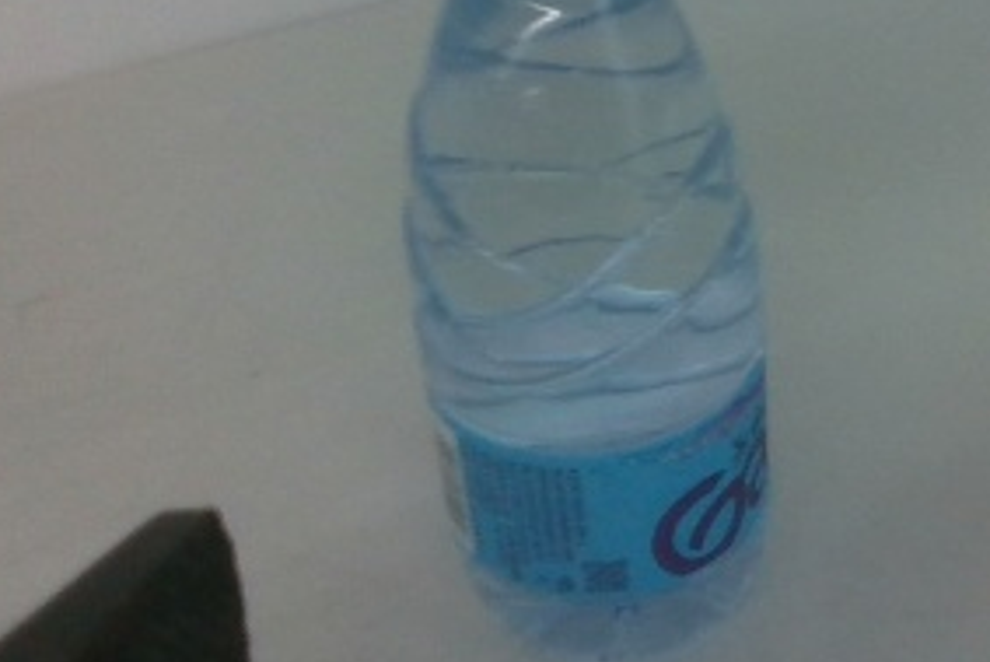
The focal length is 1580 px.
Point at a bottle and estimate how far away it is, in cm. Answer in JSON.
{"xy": [589, 443], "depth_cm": 27.7}
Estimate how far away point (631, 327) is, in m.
0.27
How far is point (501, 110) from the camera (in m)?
0.26
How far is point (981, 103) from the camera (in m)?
0.52
